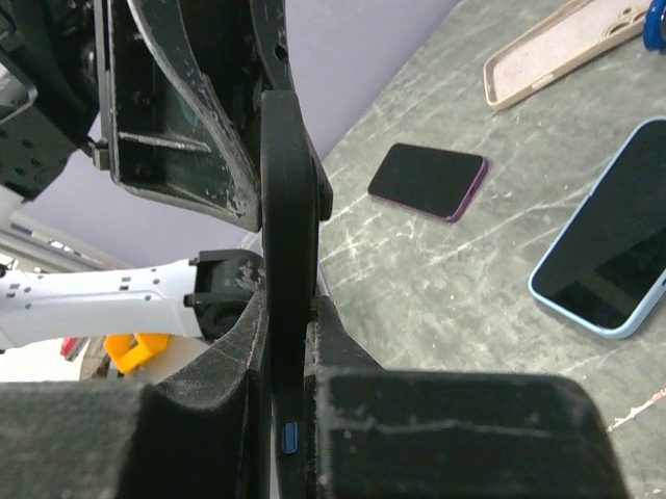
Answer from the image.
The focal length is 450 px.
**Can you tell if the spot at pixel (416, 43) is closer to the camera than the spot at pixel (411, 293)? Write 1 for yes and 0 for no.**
0

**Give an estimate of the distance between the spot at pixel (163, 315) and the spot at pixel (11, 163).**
19.0 centimeters

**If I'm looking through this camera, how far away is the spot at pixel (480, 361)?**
35.0 centimeters

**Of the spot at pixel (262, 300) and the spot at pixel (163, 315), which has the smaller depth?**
The spot at pixel (262, 300)

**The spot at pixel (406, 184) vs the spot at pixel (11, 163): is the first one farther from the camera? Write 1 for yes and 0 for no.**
1

